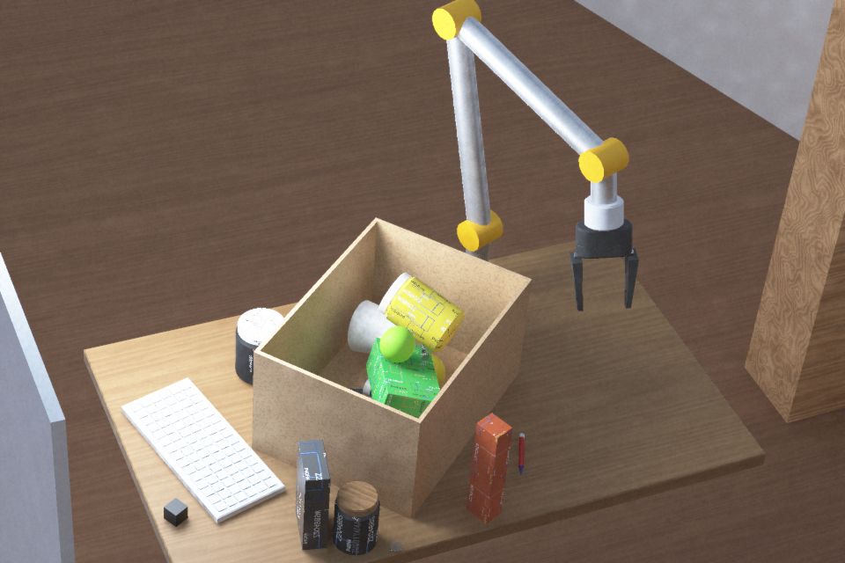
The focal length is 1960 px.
lens-to-box at <312, 494> distance:
302cm
depth to the pen at <521, 452>:
328cm
nearest pick (the spot at <581, 126>, the spot at <515, 48>):
The spot at <581, 126>
viewer distance to the block at <175, 512>:
310cm
depth of the jar at <356, 518>:
304cm
distance the block at <175, 512> to the box at <312, 494>:
24cm
camera-to-spot at <480, 223> distance:
347cm
